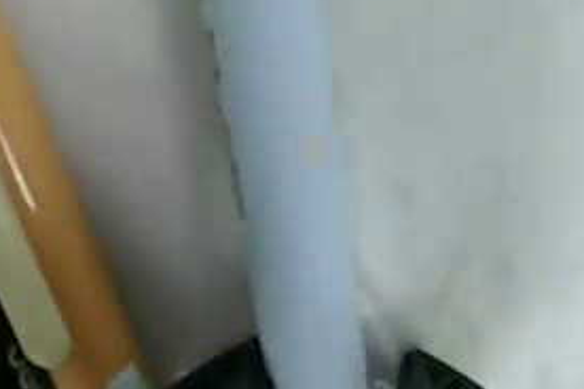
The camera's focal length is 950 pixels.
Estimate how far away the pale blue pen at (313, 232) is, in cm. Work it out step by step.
Actual size ≈ 1.3 cm
Opposite edges: (248, 242), (351, 227)
Size in the image = √((351 − 248)² + (242 − 227)²) = 104 px
Depth = focal length × actual size / size in the image = 950 × 1.3 / 104 = 11.9 cm
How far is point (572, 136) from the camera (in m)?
0.135
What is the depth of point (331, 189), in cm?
12.0
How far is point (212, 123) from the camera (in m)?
0.137
